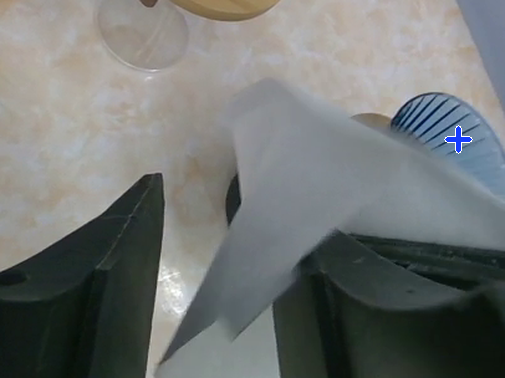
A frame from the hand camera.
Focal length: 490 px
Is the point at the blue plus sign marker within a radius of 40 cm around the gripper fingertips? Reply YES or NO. YES
